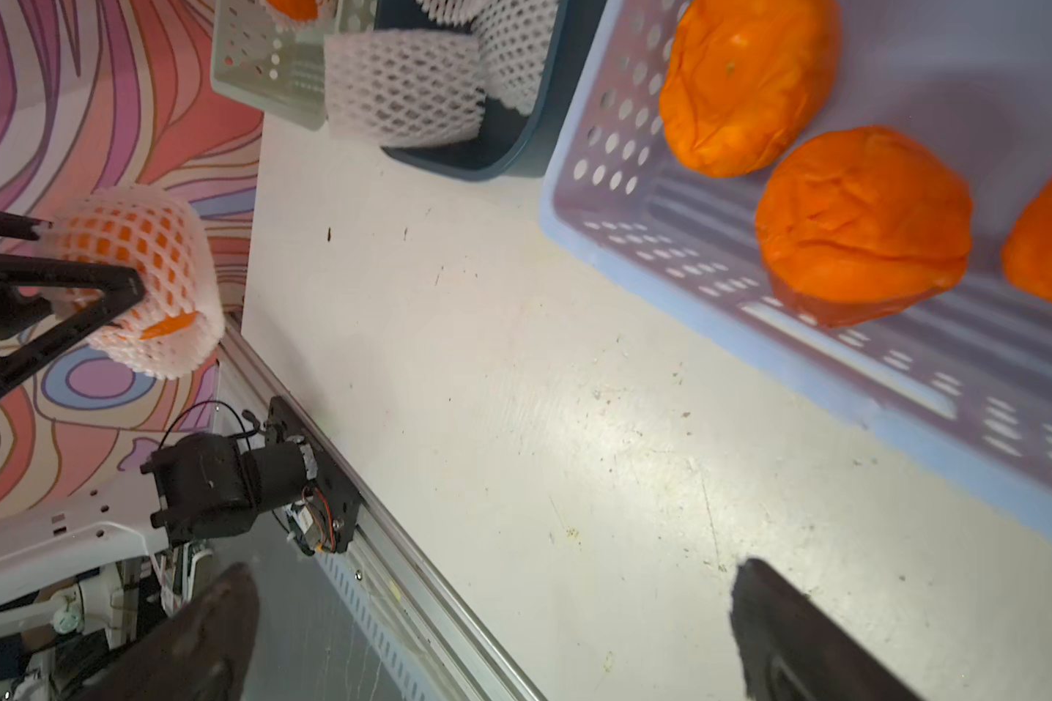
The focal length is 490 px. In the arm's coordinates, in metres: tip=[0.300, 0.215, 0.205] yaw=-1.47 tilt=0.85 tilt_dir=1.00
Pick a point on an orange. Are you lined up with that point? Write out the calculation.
Orange: pixel (755, 50)
Where the gripper would land if it went straight down: (767, 428)
Gap right in the image ≈ 0.010 m (measured parallel to the ground, though from here the point appears left of the landing spot)
Gap up in the image ≈ 0.147 m
Image right, in the arm's axes = (cos(yaw), sin(yaw)) = (cos(-1.47), sin(-1.47)) = (0.101, -0.995)
Image up, in the arm's axes = (-sin(yaw), cos(yaw)) = (0.995, 0.101)
Move = gap right * image right + gap up * image up = 0.010 * (0.101, -0.995) + 0.147 * (0.995, 0.101) = (0.147, 0.005) m
New position = tip + move = (0.300, 0.215) + (0.147, 0.005) = (0.447, 0.220) m
Distance to move = sqrt(0.147^2 + 0.005^2) = 0.147 m
Lined up (within 0.02 m)? 0.147 >= 0.02, so no
